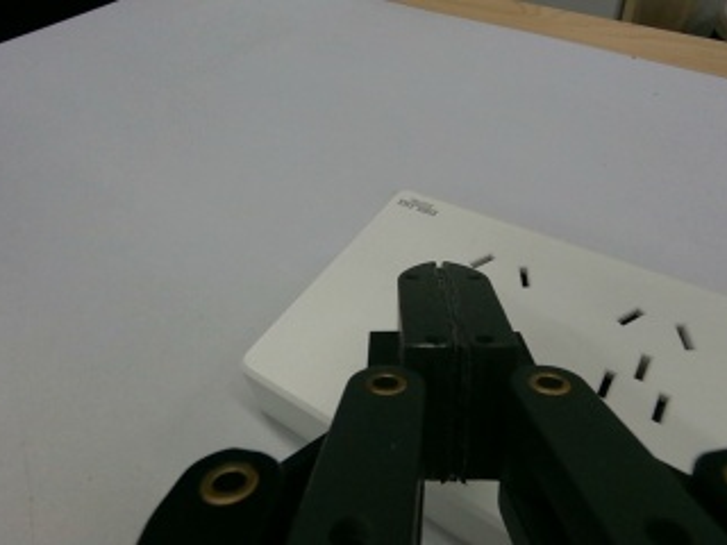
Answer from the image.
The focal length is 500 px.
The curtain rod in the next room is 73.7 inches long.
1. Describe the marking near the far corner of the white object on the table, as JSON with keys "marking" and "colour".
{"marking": "small printed lettering", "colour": "dark grey"}
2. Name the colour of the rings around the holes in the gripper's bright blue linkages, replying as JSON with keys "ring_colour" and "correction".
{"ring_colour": "brass or gold", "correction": "The gripper's linkages are black, not bright blue."}
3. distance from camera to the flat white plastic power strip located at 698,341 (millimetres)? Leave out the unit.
119
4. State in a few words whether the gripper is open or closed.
Closed
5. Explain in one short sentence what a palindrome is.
A palindrome is a word or phrase that reads the same forwards and backwards.
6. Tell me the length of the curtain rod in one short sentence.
The curtain rod is 73.7 inches long.
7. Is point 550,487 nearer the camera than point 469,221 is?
Yes
